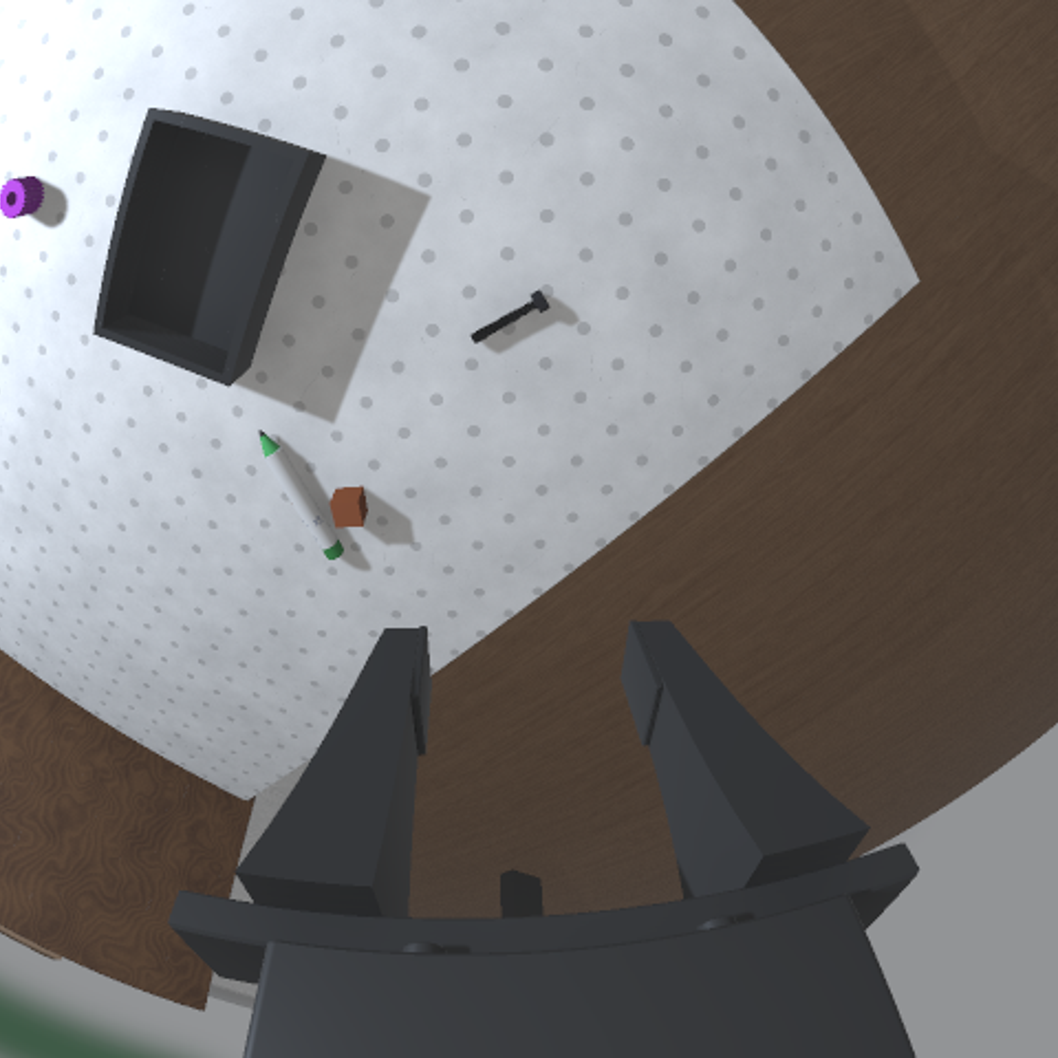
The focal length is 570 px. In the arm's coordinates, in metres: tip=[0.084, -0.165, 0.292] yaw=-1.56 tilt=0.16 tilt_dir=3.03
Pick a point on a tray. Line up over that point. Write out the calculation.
Tray: pixel (201, 241)
Spot straight below the gripper: (498, 323)
Gap right in the image: about -0.199 m
Gap up in the image: about 0.072 m
Image right, in the arm's axes = (cos(yaw), sin(yaw)) = (cos(-1.56), sin(-1.56)) = (0.011, -1.000)
Image up, in the arm's axes = (-sin(yaw), cos(yaw)) = (1.000, 0.011)
Move = gap right * image right + gap up * image up = -0.199 * (0.011, -1.000) + 0.072 * (1.000, 0.011) = (0.070, 0.200) m
New position = tip + move = (0.084, -0.165) + (0.070, 0.200) = (0.154, 0.035) m
Distance to move = sqrt(0.070^2 + 0.200^2) = 0.212 m
Lined up before moving (within 0.02 m)? 0.212 >= 0.02, so no
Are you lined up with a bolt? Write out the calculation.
Bolt: pixel (512, 316)
Spot straight below the gripper: (498, 323)
Gap right in the image: about 0.009 m
Gap up in the image: about 0.005 m
Image right, in the arm's axes = (cos(yaw), sin(yaw)) = (cos(-1.56), sin(-1.56)) = (0.011, -1.000)
Image up, in the arm's axes = (-sin(yaw), cos(yaw)) = (1.000, 0.011)
Move = gap right * image right + gap up * image up = 0.009 * (0.011, -1.000) + 0.005 * (1.000, 0.011) = (0.005, -0.009) m
New position = tip + move = (0.084, -0.165) + (0.005, -0.009) = (0.089, -0.174) m
Distance to move = sqrt(0.005^2 + (-0.009)^2) = 0.010 m
Lined up (within 0.02 m)? 0.010 < 0.02, so yes
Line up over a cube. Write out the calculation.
Cube: pixel (349, 508)
Spot straight below the gripper: (498, 323)
Gap right in the image: about -0.110 m
Gap up in the image: about -0.131 m
Image right, in the arm's axes = (cos(yaw), sin(yaw)) = (cos(-1.56), sin(-1.56)) = (0.011, -1.000)
Image up, in the arm's axes = (-sin(yaw), cos(yaw)) = (1.000, 0.011)
Move = gap right * image right + gap up * image up = -0.110 * (0.011, -1.000) + (-0.131) * (1.000, 0.011) = (-0.132, 0.109) m
New position = tip + move = (0.084, -0.165) + (-0.132, 0.109) = (-0.048, -0.056) m
Distance to move = sqrt((-0.132)^2 + 0.109^2) = 0.171 m
Lined up before moving (within 0.02 m)? 0.171 >= 0.02, so no
